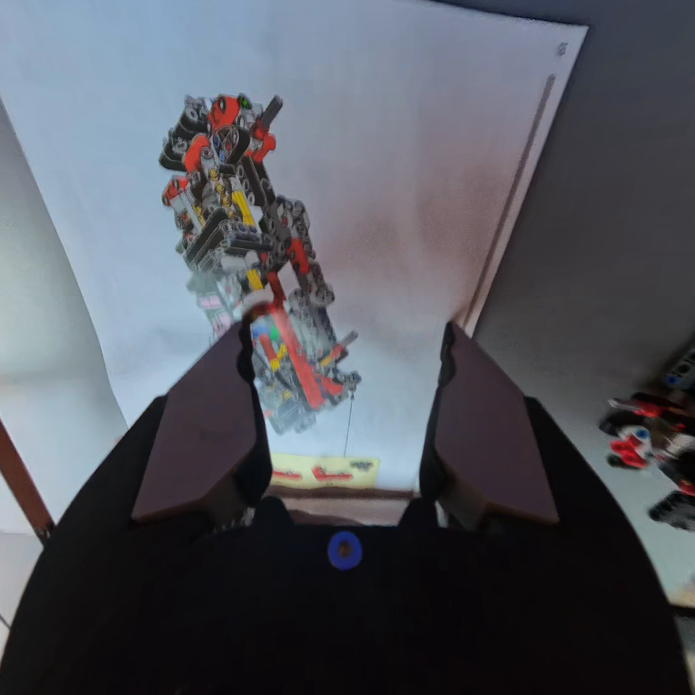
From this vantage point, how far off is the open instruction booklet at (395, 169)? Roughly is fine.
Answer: 114 mm
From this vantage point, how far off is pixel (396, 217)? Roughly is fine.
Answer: 122 mm
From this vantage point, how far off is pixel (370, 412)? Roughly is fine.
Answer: 174 mm
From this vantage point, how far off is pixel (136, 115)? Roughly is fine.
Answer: 105 mm
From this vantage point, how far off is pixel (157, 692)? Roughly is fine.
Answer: 37 mm
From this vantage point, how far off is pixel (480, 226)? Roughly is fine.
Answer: 124 mm
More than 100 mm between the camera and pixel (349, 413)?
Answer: yes
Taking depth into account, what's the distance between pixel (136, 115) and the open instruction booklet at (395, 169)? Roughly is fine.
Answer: 96 mm
